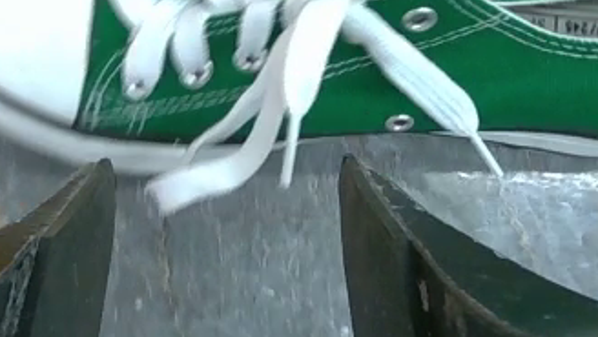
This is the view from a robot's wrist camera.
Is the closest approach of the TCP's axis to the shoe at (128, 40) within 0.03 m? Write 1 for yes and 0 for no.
0
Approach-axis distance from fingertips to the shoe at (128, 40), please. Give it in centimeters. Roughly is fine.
8 cm from the fingertips.
